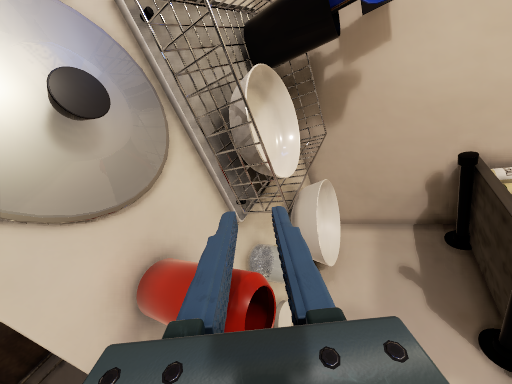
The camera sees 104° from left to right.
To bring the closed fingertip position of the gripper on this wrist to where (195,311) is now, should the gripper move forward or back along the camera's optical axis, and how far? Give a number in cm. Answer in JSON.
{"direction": "back", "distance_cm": 9.2}

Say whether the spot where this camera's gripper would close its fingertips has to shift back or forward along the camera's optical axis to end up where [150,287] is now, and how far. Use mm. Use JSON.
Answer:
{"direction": "forward", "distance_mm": 51}

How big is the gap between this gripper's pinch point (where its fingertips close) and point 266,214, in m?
0.32

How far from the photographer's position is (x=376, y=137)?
0.58m

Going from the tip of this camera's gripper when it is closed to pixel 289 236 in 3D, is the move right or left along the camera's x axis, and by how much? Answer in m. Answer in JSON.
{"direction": "right", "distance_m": 0.021}

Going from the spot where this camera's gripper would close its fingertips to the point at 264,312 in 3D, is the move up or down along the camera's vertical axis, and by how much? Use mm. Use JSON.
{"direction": "down", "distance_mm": 101}

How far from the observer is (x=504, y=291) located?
1.287ft

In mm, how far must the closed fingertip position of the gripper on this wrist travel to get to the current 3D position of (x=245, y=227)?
250

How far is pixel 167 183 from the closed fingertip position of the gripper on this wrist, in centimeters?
16.6

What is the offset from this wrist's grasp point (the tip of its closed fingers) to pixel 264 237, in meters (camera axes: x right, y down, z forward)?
(0.021, 0.083, 0.300)

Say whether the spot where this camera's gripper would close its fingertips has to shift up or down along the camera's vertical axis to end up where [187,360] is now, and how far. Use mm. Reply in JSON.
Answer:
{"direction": "down", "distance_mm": 20}

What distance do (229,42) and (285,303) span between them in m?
0.58

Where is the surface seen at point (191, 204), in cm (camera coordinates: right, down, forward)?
(-9.8, 1.9, 30.6)

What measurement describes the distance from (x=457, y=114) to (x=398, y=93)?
0.14 metres

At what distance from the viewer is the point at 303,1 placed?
1.160 ft

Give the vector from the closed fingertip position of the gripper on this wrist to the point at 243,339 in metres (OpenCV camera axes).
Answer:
(-0.002, 0.017, -0.114)

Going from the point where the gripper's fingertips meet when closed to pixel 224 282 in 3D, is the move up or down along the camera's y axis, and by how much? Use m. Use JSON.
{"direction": "down", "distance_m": 0.020}

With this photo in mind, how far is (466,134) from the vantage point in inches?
19.50

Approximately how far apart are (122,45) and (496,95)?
709 mm

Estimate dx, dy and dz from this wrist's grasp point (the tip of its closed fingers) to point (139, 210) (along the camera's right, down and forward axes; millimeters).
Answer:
(-139, 1, 76)
